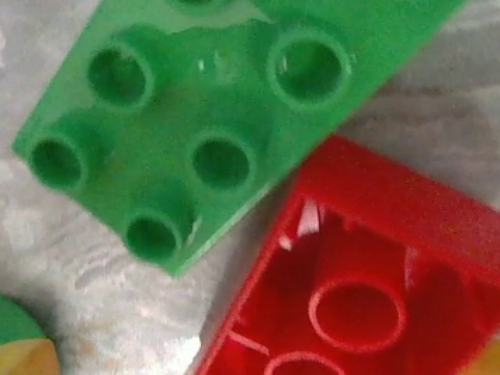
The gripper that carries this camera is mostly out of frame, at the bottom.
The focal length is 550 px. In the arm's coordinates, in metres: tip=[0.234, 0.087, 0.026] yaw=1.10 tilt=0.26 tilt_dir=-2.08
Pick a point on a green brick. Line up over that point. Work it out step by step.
Green brick: pixel (268, 30)
Where the gripper would land: (248, 364)
Error right in the picture: about 0.006 m
Error up in the picture: about 0.059 m
Picture right, in the arm's axes = (cos(yaw), sin(yaw)) = (cos(1.10), sin(1.10)) = (0.454, 0.891)
Picture up, in the arm's axes = (-sin(yaw), cos(yaw)) = (-0.891, 0.454)
Move = error right * picture right + error up * picture up = 0.006 * (0.454, 0.891) + 0.059 * (-0.891, 0.454) = (-0.050, 0.032) m
Goal = tip + move = (0.234, 0.087) + (-0.050, 0.032) = (0.184, 0.119) m
Distance to move = sqrt((-0.050)^2 + 0.032^2) = 0.059 m
Lined up before the move (within 0.02 m)? 0.059 >= 0.02, so no
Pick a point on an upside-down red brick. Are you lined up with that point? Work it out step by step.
Upside-down red brick: pixel (346, 339)
Where the gripper would land: (248, 364)
Error right in the picture: about 0.017 m
Error up in the picture: about 0.018 m
Picture right, in the arm's axes = (cos(yaw), sin(yaw)) = (cos(1.10), sin(1.10)) = (0.454, 0.891)
Picture up, in the arm's axes = (-sin(yaw), cos(yaw)) = (-0.891, 0.454)
Move = error right * picture right + error up * picture up = 0.017 * (0.454, 0.891) + 0.018 * (-0.891, 0.454) = (-0.008, 0.023) m
Goal = tip + move = (0.234, 0.087) + (-0.008, 0.023) = (0.226, 0.110) m
Distance to move = sqrt((-0.008)^2 + 0.023^2) = 0.024 m
Lined up (within 0.02 m)? 0.024 >= 0.02, so no
